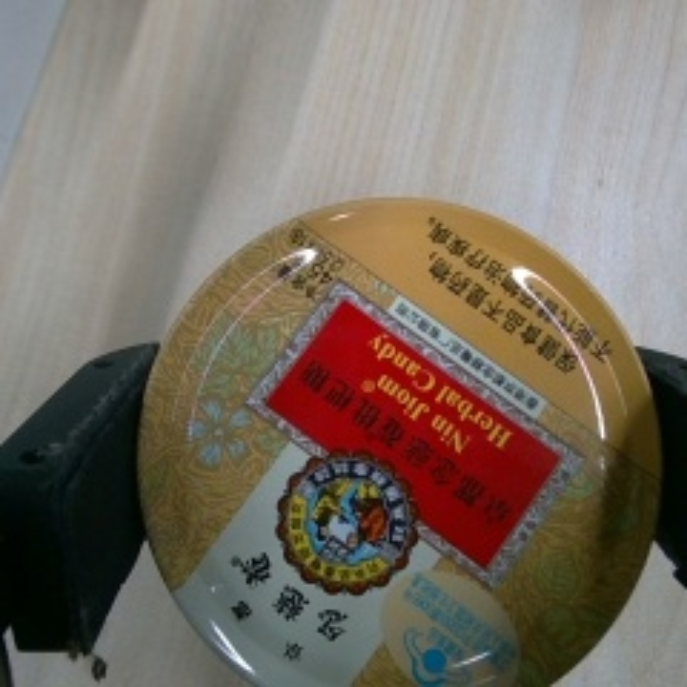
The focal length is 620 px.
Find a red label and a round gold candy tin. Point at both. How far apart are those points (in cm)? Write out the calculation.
Red label: pixel (367, 396), depth ≈ 7.6 cm
Round gold candy tin: pixel (402, 450), depth ≈ 7.6 cm
Difference in the image plane ≈ 0.8 cm
Depth difference = 7.6 - 7.6 = 0.0 cm
Distance = √(difference in the image plane² + depth difference²) = √(0.8² + 0.0²) = 0.8 cm
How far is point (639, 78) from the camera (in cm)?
15.1
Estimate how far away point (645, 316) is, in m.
0.142
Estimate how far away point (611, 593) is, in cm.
7.7
